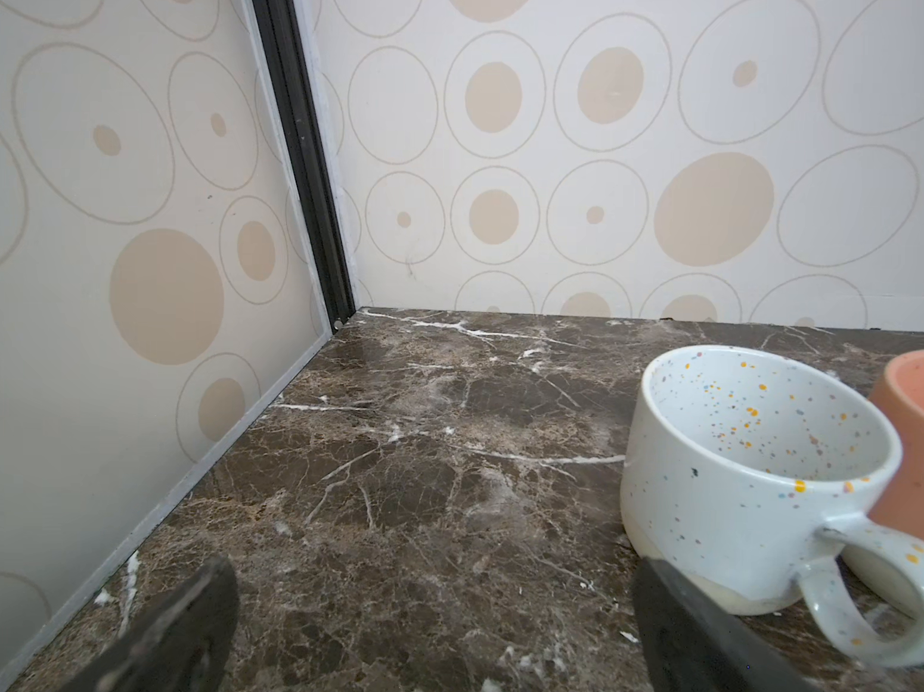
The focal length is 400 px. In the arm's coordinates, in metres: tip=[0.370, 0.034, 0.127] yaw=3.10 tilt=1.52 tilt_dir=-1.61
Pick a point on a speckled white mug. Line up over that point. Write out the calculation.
Speckled white mug: at (738, 468)
Going straight down, the gripper lands: below the image
Offset right in the image ≈ 0.113 m
Offset up in the image ≈ 0.053 m
Image right, in the arm's axes = (cos(yaw), sin(yaw)) = (cos(3.10), sin(3.10)) = (-0.999, 0.042)
Image up, in the arm's axes = (-sin(yaw), cos(yaw)) = (-0.042, -0.999)
Move = offset right × image right + offset up × image up = 0.113 × (-0.999, 0.042) + 0.053 × (-0.042, -0.999) = (-0.115, -0.048) m
New position = tip + move = (0.370, 0.034) + (-0.115, -0.048) = (0.255, -0.014) m
Length of the move = √((-0.115)² + (-0.048)²) = 0.125 m
Lined up before the move (within 0.02 m)? 0.125 ≥ 0.02, so no
